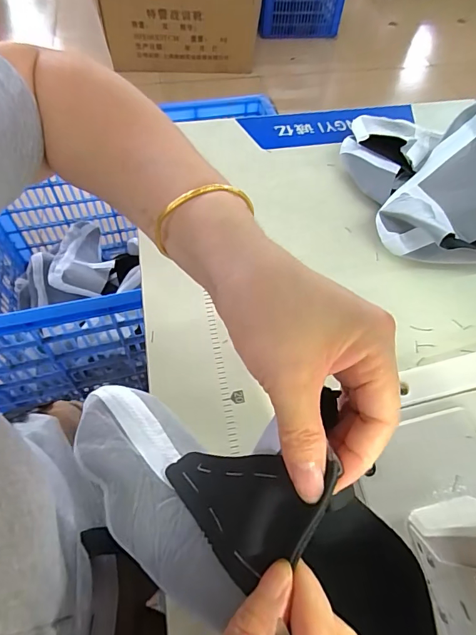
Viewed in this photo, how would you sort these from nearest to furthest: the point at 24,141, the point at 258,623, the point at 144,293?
the point at 258,623 < the point at 24,141 < the point at 144,293

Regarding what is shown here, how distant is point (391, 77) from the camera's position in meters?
2.243

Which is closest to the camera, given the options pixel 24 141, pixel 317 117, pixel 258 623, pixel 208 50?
pixel 258 623

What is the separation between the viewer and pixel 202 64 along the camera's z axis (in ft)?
6.277

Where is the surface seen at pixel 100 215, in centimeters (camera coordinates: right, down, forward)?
(-34.2, -26.0, 101.8)

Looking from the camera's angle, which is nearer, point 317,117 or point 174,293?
point 174,293

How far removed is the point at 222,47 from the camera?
1.838 metres

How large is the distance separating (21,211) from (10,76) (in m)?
0.799

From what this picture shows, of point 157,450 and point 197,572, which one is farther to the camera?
point 157,450

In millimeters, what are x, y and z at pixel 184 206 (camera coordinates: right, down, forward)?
(-27, -57, 205)

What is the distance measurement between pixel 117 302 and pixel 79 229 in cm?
48.0

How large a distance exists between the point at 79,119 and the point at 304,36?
2.617 m

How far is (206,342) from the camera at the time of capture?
39.4cm

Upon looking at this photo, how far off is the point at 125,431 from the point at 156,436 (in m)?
0.020

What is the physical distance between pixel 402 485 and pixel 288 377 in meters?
0.201

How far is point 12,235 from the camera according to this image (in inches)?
39.15

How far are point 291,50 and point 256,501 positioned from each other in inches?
99.01

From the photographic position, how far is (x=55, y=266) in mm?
847

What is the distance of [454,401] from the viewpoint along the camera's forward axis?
347 mm

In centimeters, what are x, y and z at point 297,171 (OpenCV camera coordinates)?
(7.7, -18.9, 50.7)

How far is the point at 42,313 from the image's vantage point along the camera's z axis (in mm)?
579

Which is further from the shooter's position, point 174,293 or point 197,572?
point 174,293

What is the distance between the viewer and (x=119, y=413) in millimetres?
289
